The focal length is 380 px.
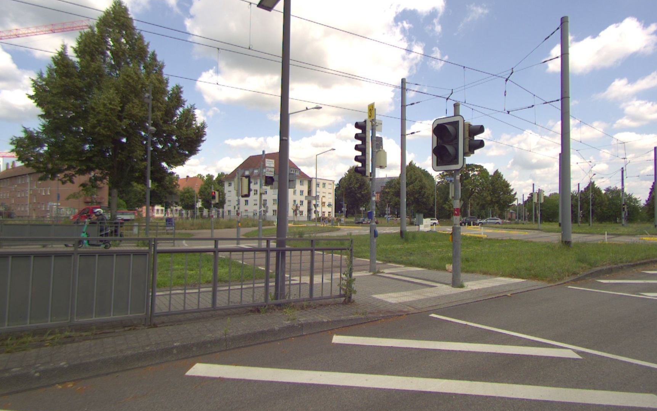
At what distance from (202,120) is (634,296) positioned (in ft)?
81.1

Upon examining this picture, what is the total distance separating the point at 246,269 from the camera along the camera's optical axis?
8.67 metres

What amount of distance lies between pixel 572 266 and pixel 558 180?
7034 millimetres

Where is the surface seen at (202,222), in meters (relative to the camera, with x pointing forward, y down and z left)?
(37.88, 1.65, 12.72)

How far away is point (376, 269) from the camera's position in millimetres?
9325

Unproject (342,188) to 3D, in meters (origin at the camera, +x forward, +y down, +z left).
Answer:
(79.80, -3.52, -2.89)

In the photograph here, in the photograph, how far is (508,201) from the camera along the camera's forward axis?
262 ft

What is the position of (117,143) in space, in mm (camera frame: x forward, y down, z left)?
(25240, -4023, 14205)

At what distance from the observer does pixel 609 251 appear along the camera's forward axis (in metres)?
10.8

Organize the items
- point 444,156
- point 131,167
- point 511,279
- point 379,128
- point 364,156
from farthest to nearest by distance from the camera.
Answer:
point 131,167, point 379,128, point 364,156, point 511,279, point 444,156

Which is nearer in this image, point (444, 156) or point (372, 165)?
point (444, 156)

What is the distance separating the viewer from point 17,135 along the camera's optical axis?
22067mm

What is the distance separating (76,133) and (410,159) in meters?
61.6

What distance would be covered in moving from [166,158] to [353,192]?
2135 inches

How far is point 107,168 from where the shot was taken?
80.8ft

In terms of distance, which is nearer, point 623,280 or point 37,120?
point 623,280

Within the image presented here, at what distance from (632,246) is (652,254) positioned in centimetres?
158

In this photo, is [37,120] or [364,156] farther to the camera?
[37,120]

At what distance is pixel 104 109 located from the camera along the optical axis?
67.4 ft

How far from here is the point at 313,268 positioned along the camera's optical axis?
9599 mm

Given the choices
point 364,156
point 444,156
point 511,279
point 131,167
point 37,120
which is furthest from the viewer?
point 131,167

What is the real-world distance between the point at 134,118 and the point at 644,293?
24.7 meters

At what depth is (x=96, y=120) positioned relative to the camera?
21843 mm
